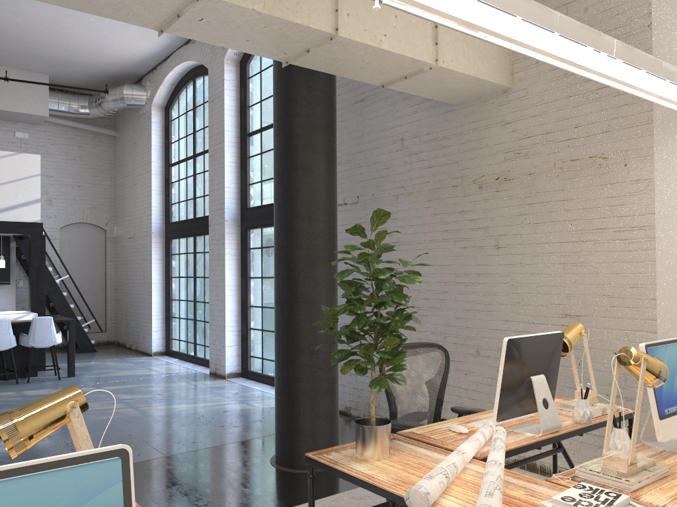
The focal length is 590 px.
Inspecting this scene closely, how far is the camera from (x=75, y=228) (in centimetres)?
1244

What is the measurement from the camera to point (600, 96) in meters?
4.07

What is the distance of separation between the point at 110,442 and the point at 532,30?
495 centimetres

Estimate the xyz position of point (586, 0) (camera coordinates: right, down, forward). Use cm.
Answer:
(176, -186, 416)

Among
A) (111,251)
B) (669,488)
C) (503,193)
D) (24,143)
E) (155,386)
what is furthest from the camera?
(111,251)

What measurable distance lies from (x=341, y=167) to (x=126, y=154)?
24.4 ft

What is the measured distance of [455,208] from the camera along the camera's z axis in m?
5.11

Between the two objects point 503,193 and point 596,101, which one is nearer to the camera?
point 596,101

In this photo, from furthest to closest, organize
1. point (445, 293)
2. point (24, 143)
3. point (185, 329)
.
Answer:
point (24, 143)
point (185, 329)
point (445, 293)

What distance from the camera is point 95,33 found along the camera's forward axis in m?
9.43

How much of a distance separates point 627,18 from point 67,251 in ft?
37.5

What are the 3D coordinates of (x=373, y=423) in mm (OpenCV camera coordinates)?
(151, 700, 2546)

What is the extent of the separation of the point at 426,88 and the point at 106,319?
10.3 metres

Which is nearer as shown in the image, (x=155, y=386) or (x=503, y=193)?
(x=503, y=193)

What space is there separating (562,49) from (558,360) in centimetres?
157

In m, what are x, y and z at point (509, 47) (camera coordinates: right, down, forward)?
(0.65, -0.82, 2.22)

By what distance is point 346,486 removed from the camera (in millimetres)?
4243

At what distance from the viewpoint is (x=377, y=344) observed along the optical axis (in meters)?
2.52

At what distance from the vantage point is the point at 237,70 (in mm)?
8790

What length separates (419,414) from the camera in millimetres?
3647

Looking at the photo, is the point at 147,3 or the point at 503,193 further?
the point at 503,193

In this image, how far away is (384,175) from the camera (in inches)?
230

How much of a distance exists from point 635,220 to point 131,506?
145 inches
